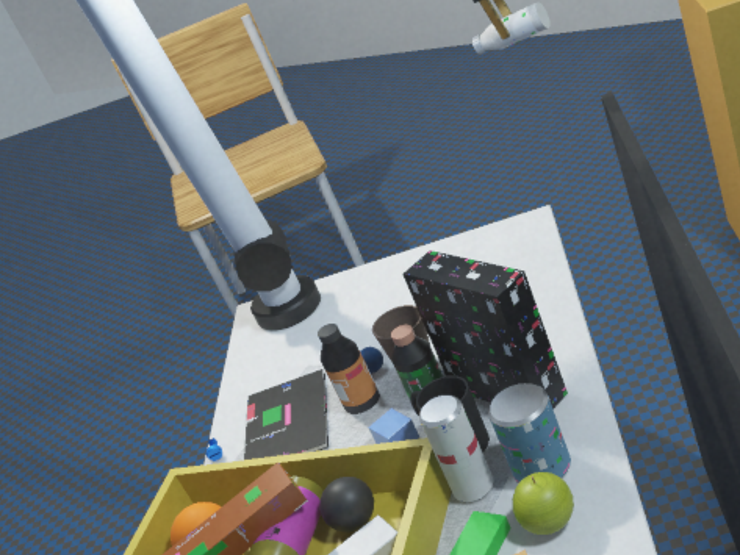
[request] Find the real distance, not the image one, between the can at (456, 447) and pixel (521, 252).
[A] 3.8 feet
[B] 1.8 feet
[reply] B
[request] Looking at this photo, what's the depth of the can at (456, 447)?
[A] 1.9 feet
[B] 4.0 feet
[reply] B
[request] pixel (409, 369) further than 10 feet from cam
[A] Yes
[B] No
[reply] B
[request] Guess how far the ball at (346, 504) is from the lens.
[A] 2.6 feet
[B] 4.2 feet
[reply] B
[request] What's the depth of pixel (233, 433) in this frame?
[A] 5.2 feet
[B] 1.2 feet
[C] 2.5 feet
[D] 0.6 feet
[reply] A
